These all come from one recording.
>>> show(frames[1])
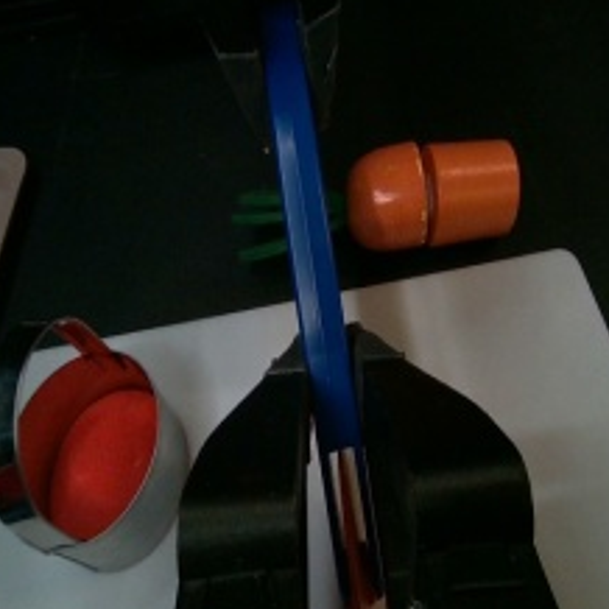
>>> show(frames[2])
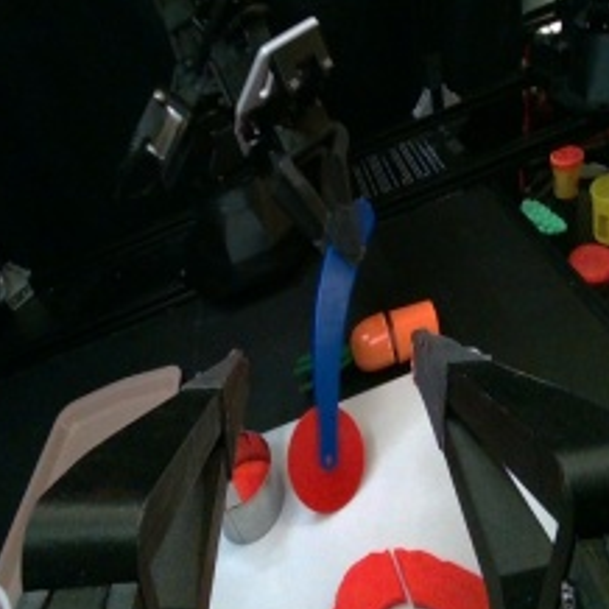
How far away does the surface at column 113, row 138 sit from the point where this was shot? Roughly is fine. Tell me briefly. Roughly 70 cm from the viewpoint.
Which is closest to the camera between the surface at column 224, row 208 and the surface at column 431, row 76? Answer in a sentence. That would be the surface at column 224, row 208.
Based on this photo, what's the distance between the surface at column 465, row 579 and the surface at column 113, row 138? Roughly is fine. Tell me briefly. Straight line: 67 cm.
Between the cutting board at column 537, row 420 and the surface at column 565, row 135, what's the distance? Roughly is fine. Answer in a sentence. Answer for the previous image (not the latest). My estimate is 13 cm.
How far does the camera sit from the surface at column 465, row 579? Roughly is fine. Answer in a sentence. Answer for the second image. It's 27 cm away.
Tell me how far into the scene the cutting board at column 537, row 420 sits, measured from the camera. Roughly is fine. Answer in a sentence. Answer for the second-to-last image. The depth is 18 cm.
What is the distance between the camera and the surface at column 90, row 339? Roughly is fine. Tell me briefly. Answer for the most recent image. Around 62 cm.
